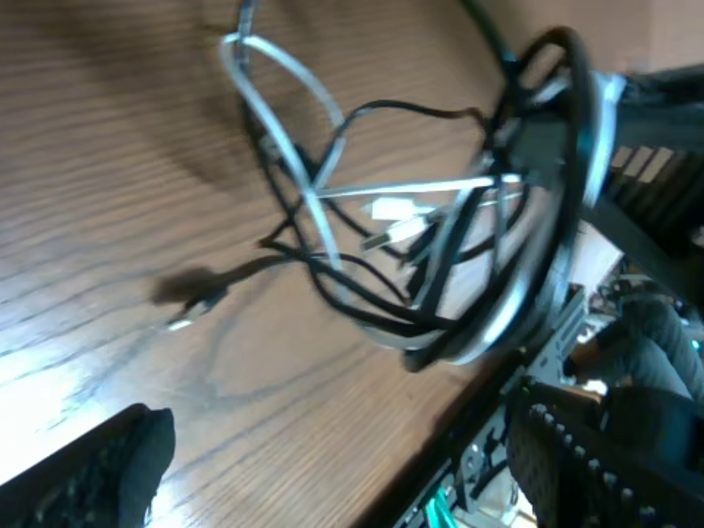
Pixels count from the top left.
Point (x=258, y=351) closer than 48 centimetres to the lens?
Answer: yes
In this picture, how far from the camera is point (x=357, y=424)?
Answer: 31.2 centimetres
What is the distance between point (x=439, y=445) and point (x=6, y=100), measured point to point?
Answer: 35.7 centimetres
